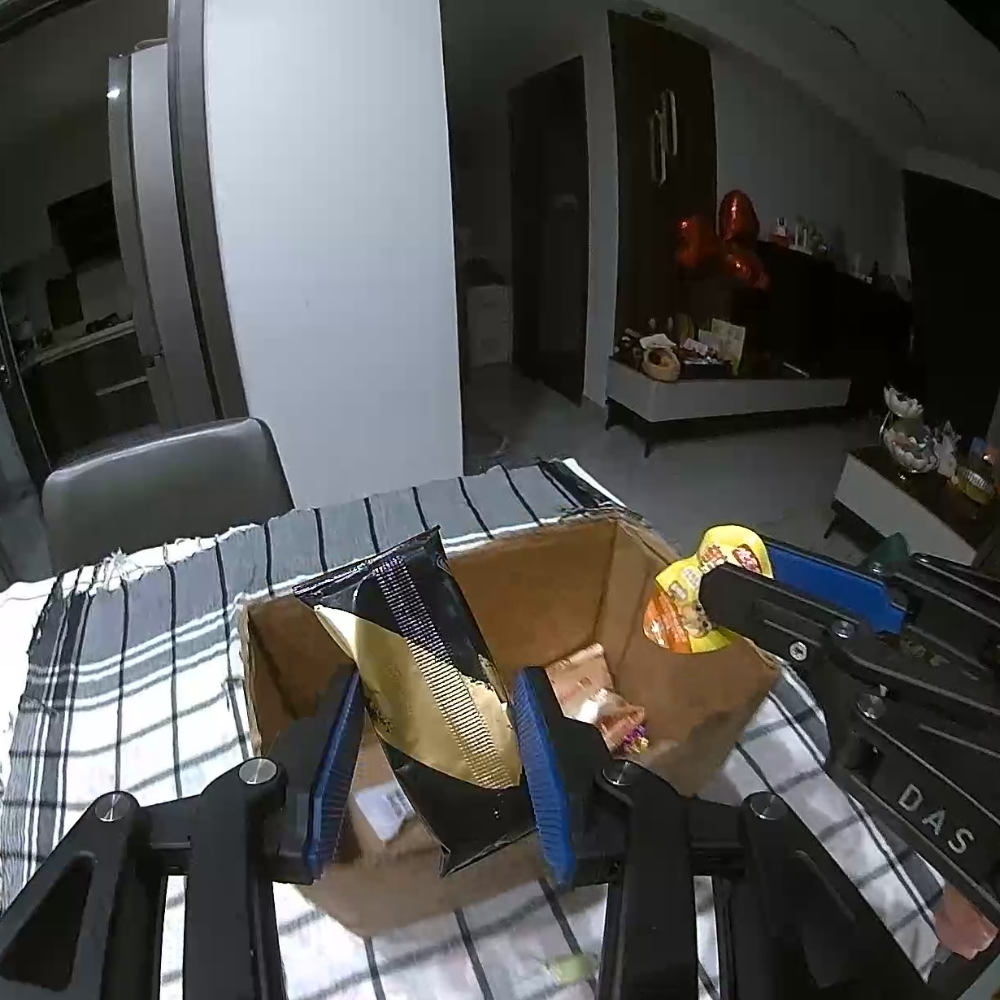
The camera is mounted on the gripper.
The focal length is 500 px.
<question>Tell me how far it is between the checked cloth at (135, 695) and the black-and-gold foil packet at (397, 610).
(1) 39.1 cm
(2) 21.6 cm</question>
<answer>1</answer>
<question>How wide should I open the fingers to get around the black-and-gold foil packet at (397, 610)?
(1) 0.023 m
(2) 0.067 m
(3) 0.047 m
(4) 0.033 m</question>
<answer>4</answer>
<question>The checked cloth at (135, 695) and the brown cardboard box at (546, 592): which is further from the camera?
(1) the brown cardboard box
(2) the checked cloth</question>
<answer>2</answer>
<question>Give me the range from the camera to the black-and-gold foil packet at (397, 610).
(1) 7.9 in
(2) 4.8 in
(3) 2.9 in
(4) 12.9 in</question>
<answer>2</answer>
